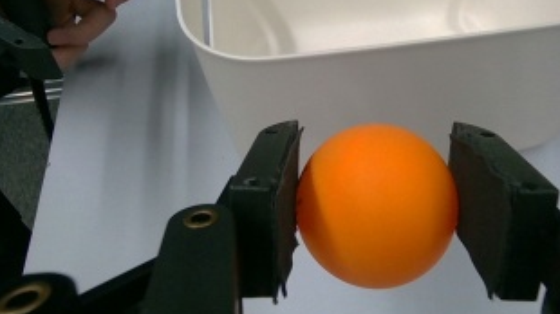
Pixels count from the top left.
How wide is the smooth orange ball, for grasping purposes?
=> 0.038 m
How far from the camera would you say the smooth orange ball is?
=> 0.082 m
